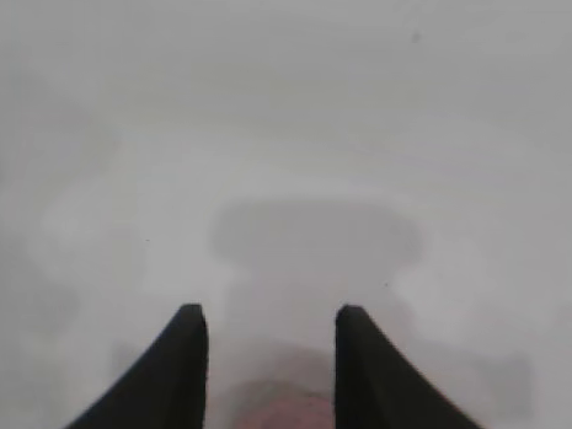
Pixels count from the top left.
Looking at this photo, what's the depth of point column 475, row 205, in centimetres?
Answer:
around 28.1 centimetres
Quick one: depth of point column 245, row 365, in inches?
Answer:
around 10.8 inches
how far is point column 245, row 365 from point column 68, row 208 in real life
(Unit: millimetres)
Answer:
around 109 millimetres
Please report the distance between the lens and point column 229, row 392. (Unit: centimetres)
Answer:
around 27.4 centimetres
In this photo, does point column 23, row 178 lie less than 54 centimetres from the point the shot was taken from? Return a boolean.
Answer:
true
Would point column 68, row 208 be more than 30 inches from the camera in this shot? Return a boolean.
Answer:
false
